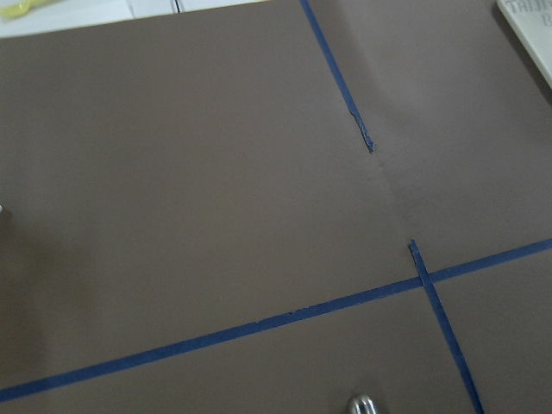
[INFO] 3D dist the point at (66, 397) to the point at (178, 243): 6.0 in
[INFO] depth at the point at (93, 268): 14.4 in
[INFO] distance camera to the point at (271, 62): 18.8 in
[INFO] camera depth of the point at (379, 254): 15.5 in
